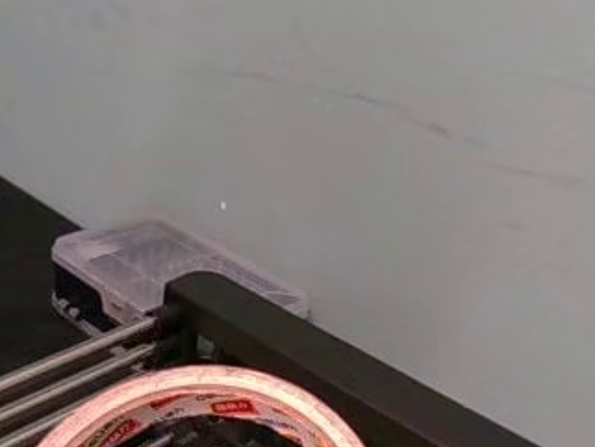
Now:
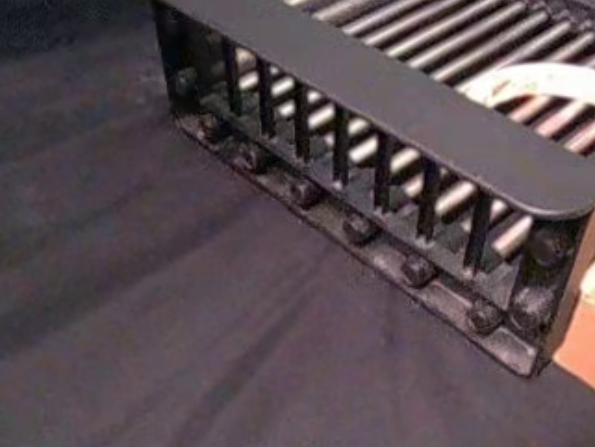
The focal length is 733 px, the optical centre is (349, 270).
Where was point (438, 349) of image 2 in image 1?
out of view
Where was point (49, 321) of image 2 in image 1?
out of view
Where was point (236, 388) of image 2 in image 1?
out of view
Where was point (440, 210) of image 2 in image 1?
out of view
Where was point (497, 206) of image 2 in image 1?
out of view
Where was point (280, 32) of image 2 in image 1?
out of view
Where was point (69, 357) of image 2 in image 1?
out of view
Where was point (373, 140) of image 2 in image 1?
out of view
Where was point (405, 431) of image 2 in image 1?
out of view
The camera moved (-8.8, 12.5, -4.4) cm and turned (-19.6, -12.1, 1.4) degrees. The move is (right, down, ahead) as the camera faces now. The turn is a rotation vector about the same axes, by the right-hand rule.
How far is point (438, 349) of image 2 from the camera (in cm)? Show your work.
Same point in image 1: out of view, so can't triangulate
Estimated depth ≈ 26.7 cm
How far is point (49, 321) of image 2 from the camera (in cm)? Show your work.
Same point in image 1: out of view, so can't triangulate
Estimated depth ≈ 27.6 cm
